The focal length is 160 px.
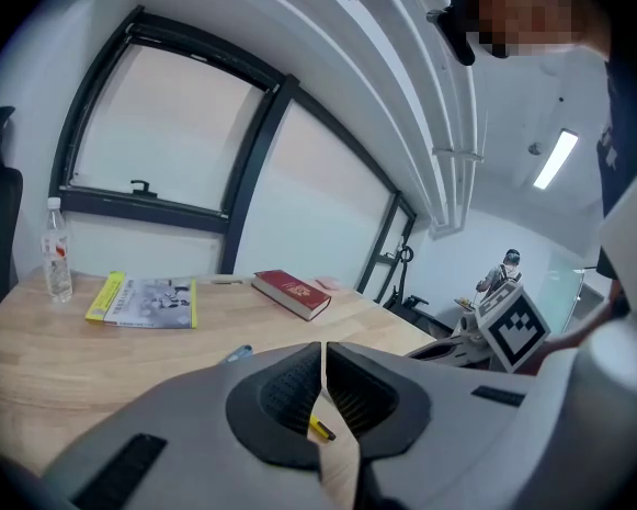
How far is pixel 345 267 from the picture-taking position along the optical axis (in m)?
1.798

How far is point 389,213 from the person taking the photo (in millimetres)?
2007

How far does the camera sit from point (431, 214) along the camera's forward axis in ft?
7.727

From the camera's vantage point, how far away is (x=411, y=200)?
6.775 ft

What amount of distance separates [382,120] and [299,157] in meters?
0.631

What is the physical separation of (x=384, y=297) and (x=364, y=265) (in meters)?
1.226

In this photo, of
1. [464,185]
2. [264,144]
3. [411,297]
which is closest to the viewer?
[264,144]

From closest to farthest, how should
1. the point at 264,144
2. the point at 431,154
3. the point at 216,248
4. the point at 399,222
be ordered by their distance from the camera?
1. the point at 264,144
2. the point at 216,248
3. the point at 431,154
4. the point at 399,222

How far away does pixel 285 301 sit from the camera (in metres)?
0.548

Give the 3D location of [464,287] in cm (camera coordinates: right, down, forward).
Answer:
(273.4, 60.0, 245.4)

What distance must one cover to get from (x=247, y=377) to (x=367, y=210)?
182.6 cm

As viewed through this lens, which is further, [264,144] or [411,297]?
[411,297]

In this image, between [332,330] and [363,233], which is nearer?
[332,330]

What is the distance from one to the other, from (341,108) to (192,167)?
38.12 inches

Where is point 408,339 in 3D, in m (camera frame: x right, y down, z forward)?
(0.367, 0.344, 0.577)

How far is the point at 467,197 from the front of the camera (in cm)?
158.8

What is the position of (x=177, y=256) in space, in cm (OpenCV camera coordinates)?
(-74.6, 0.1, 72.0)

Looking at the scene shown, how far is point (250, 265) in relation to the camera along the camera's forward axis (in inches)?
40.40

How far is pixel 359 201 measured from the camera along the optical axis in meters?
1.567

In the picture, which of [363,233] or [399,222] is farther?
[399,222]

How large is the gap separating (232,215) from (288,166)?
48.1 cm

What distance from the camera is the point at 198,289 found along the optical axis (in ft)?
1.497

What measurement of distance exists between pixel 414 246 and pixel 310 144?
2.377m
